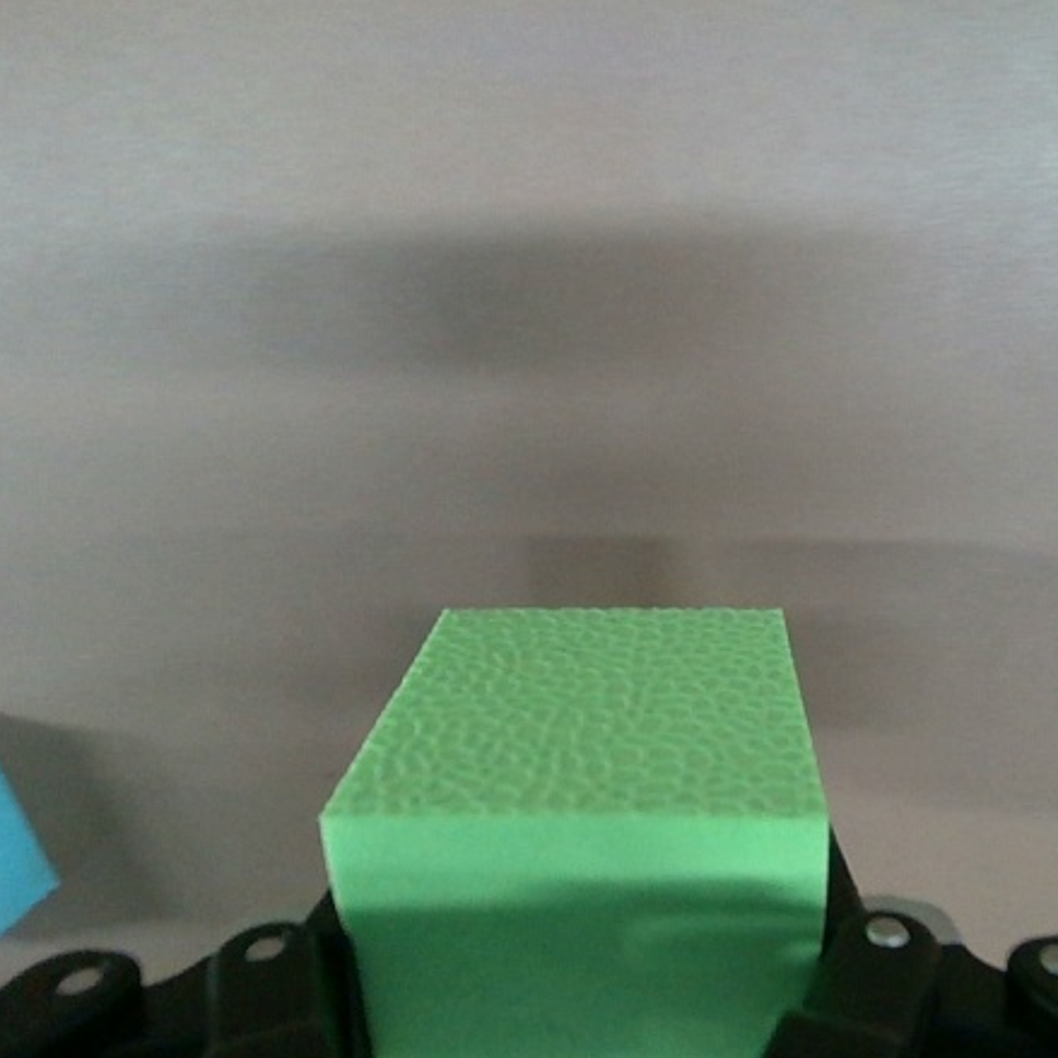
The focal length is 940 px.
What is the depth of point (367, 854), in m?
0.111
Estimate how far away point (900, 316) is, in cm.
20.3
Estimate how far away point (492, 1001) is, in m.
0.116
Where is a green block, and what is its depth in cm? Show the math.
Position in the image: (574, 830)
Opposite edges: (324, 841), (827, 841)
Size in pixels = 827 - 324 = 503 px
Physical size ≈ 6.0 cm
Distance from the camera = focal length · physical size / size in pixels = 940 · 6.0 / 503 = 11.2 cm
